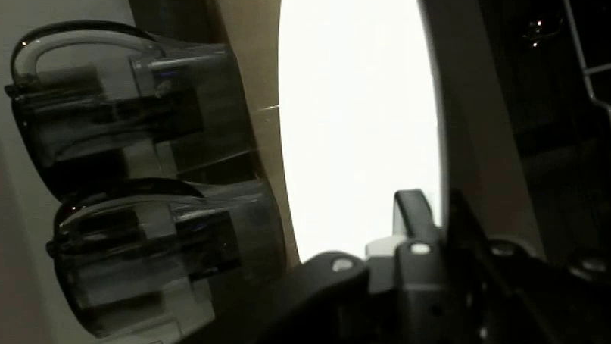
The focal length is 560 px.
The camera sees the surface at (76,292) at a depth of 0.630 metres.
In this image, the depth of the surface at (149,182) is roughly 0.636 metres.
The camera's distance to the surface at (2,336) comes out to 0.786 metres.
Of the surface at (71,336) and the surface at (89,92), the camera is closer to the surface at (89,92).
